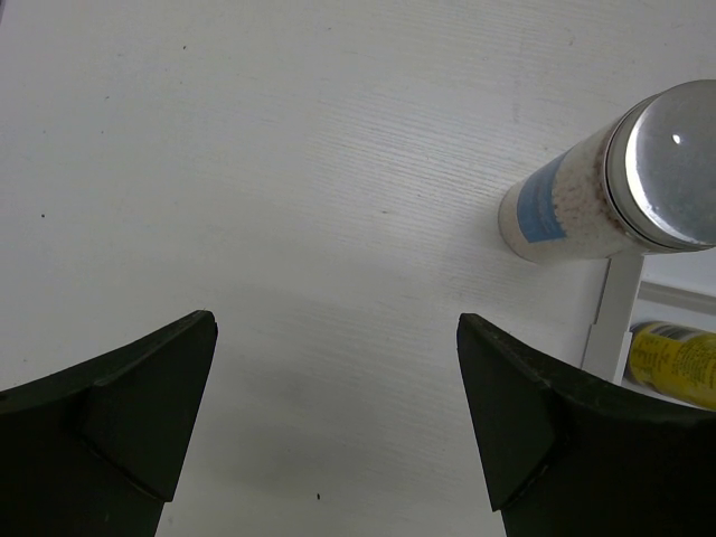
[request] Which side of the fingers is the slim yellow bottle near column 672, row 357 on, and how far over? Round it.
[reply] The left-right offset of the slim yellow bottle near column 672, row 357 with respect to the end effector is 18 cm to the right.
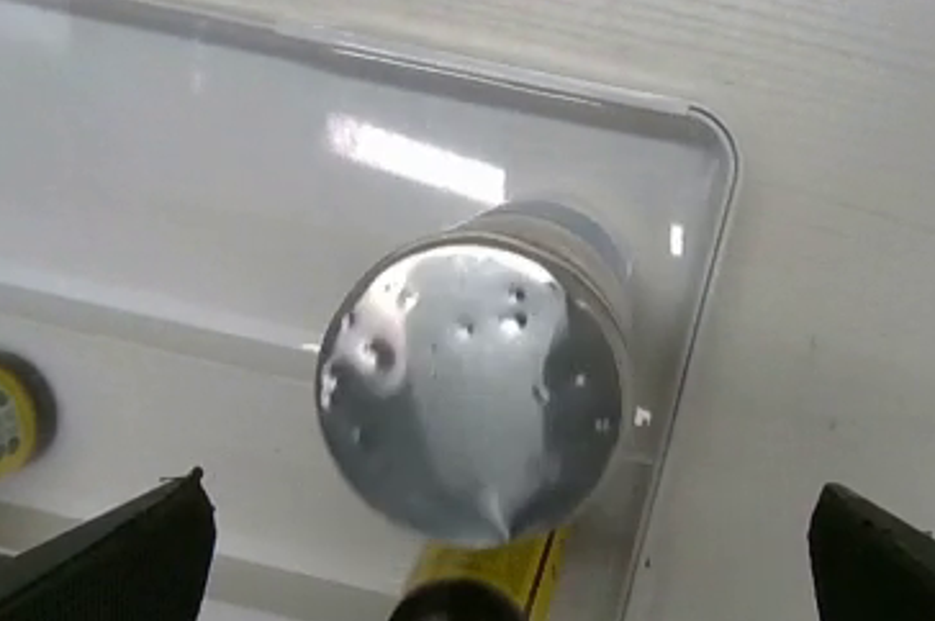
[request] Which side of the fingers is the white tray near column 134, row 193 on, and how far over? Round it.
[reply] The left-right offset of the white tray near column 134, row 193 with respect to the end effector is 13 cm to the left.
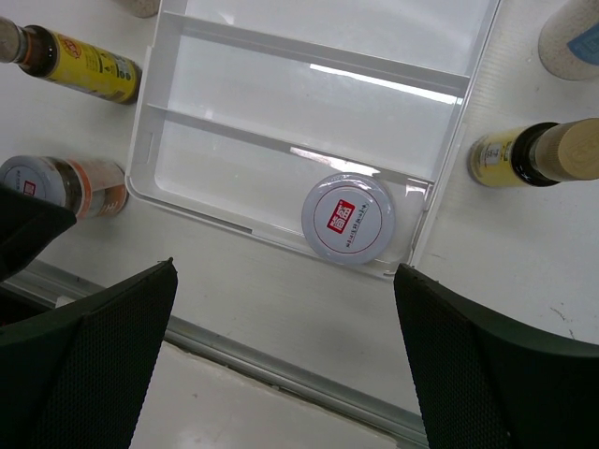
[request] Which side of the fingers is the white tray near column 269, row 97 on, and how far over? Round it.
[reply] The left-right offset of the white tray near column 269, row 97 with respect to the end effector is 2 cm to the left.
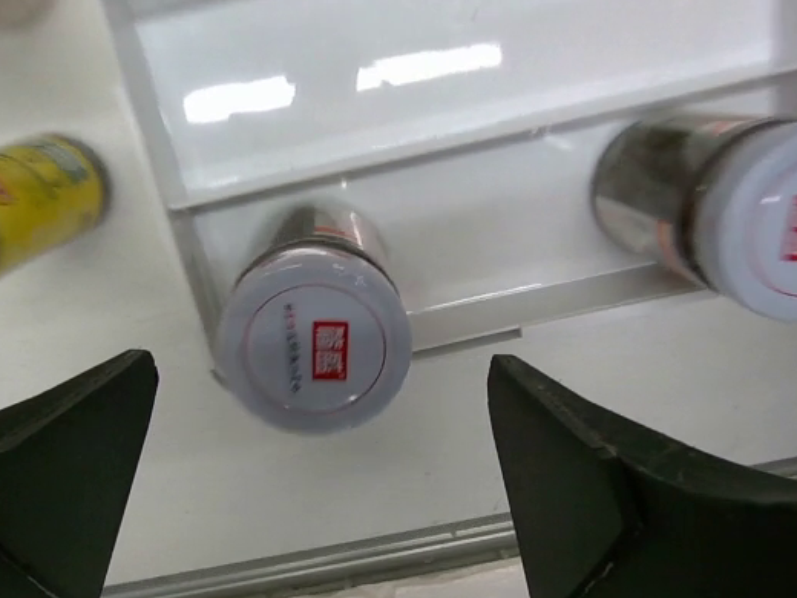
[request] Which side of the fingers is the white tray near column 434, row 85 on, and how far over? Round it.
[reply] The left-right offset of the white tray near column 434, row 85 with respect to the end effector is 4 cm to the right.
